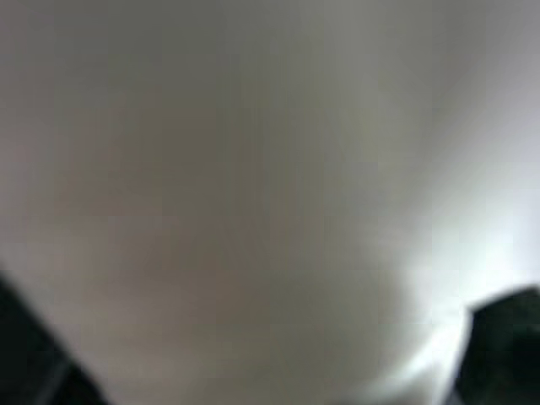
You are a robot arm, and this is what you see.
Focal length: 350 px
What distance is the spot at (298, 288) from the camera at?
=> 4.1 centimetres.
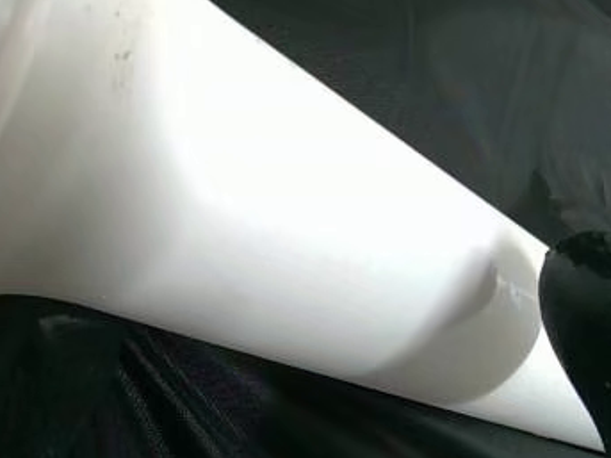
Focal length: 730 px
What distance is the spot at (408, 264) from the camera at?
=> 9.4 centimetres.
